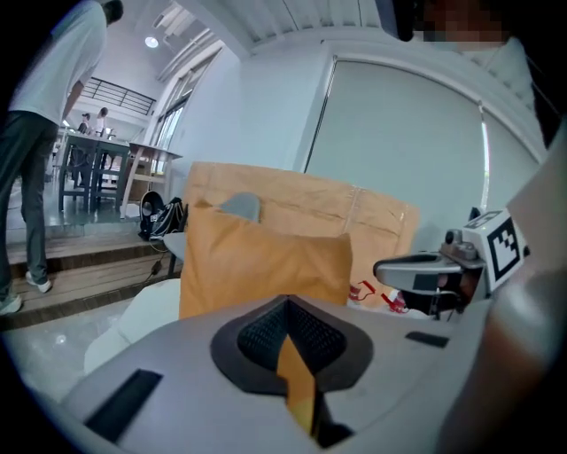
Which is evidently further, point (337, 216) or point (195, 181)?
point (195, 181)

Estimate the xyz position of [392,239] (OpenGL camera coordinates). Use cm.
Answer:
(61.8, -7.4, -64.4)

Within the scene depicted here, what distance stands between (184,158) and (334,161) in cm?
183.2

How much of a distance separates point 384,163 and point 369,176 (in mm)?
170

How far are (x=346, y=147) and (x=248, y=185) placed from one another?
84.8 cm

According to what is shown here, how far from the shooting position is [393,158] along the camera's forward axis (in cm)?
79.9

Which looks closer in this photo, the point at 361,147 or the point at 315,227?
the point at 315,227

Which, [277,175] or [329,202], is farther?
[277,175]

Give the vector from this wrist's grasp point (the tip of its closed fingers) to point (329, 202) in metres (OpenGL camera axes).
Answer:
(0.262, 0.200, -0.663)

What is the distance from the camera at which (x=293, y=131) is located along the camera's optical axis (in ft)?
2.841

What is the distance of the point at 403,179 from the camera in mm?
787

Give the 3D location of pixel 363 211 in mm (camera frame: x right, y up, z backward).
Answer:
(458, 89, -702)

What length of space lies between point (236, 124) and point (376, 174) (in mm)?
1334

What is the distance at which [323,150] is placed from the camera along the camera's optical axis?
1.008 m

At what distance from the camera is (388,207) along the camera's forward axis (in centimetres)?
65.0

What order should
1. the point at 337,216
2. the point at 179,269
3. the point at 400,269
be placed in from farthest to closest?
the point at 179,269
the point at 337,216
the point at 400,269

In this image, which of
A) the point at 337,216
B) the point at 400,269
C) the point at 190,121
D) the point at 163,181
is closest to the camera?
the point at 400,269

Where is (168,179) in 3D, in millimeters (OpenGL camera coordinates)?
(-1276, 525, -1162)

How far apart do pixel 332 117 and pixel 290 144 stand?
0.543 m

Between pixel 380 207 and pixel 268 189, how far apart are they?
0.720 m

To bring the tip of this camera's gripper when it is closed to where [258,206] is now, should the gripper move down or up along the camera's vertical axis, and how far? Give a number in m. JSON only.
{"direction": "up", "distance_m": 0.194}

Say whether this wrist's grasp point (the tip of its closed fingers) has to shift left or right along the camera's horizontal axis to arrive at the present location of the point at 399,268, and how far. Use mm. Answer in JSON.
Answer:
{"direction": "right", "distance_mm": 134}

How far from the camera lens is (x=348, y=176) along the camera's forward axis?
3.118ft

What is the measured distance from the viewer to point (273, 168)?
2.960ft

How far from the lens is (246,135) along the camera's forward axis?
1.028 m

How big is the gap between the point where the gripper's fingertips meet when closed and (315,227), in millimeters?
724

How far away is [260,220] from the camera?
941mm
